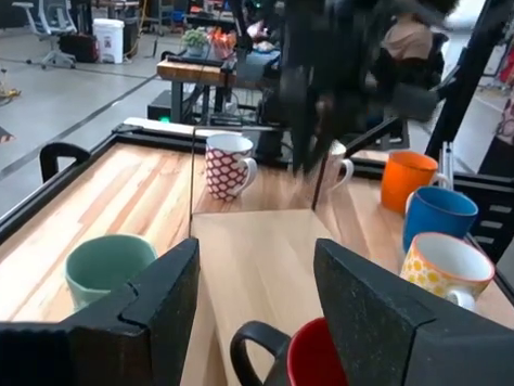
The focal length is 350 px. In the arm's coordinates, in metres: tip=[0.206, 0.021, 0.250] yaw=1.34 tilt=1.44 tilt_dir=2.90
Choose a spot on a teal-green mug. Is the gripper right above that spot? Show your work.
Teal-green mug: at (111, 257)
Spot straight below the gripper: below the picture
Gap right in the picture ~ -0.126 m
Gap up in the picture ~ 0.223 m
Picture right, in the arm's axes = (cos(yaw), sin(yaw)) = (cos(1.34), sin(1.34)) = (0.229, 0.973)
Picture up, in the arm's axes = (-sin(yaw), cos(yaw)) = (-0.973, 0.229)
Move = gap right * picture right + gap up * picture up = -0.126 * (0.229, 0.973) + 0.223 * (-0.973, 0.229) = (-0.246, -0.072) m
Target = tip + move = (0.206, 0.021) + (-0.246, -0.072) = (-0.040, -0.051) m
Length of the move = sqrt((-0.246)**2 + (-0.072)**2) = 0.256 m
Lined up (within 0.02 m)? 0.256 >= 0.02, so no
